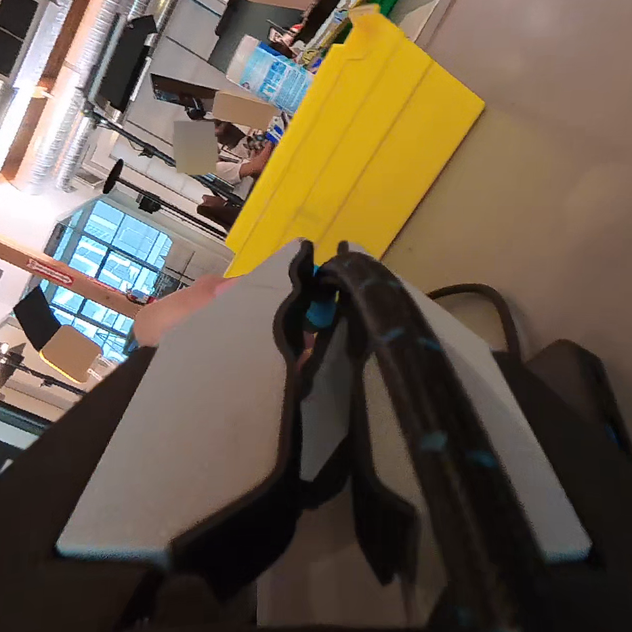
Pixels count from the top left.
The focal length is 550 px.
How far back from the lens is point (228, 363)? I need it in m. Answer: The depth is 0.093 m.
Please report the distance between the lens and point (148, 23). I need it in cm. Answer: Maybe 162.6 cm.
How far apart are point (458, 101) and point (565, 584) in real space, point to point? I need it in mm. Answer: Close to 368 mm.
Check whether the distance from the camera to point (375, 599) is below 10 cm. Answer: No.
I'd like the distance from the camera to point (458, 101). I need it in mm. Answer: Roughly 373 mm.
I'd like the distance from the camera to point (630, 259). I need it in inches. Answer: 7.6 in.
